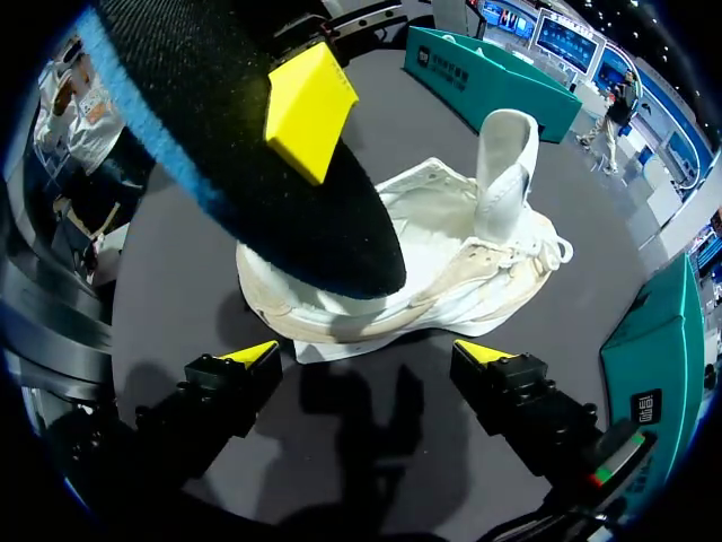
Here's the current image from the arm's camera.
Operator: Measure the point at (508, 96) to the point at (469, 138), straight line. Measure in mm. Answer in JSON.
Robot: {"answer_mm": 112}
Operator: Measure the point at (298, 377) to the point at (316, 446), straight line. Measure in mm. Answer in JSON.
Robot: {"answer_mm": 64}
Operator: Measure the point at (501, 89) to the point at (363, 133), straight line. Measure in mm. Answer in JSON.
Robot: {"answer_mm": 245}
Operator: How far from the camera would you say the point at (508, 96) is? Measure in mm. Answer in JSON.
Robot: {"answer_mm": 274}
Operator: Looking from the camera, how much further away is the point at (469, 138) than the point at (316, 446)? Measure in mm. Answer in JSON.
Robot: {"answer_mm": 191}
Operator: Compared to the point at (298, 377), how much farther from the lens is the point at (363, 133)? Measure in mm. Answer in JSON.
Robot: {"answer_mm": 148}
